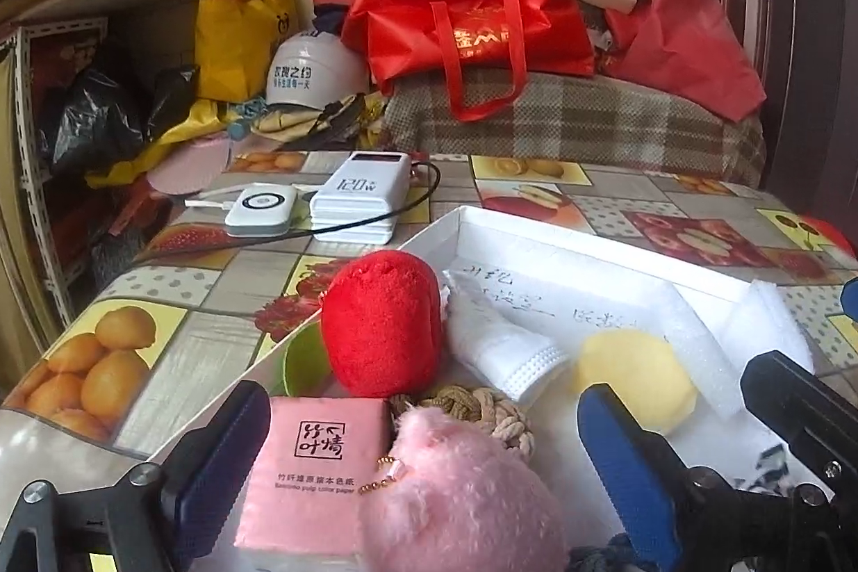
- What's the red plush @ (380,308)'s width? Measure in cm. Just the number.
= 5.1
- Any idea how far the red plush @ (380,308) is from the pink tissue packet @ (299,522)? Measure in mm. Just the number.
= 85
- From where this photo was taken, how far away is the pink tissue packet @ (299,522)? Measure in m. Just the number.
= 0.117
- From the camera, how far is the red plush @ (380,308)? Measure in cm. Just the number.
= 16.6
